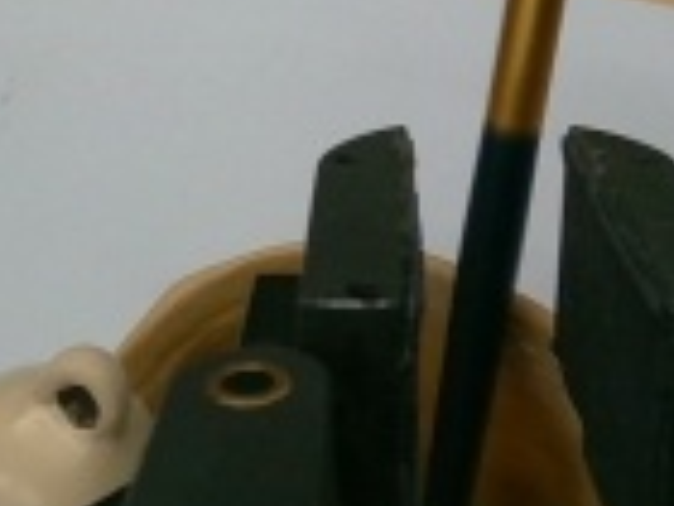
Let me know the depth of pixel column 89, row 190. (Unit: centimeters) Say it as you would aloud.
Twenty-seven centimetres

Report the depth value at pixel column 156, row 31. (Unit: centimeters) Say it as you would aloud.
Thirty-one centimetres

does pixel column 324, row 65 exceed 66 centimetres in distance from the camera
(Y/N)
N

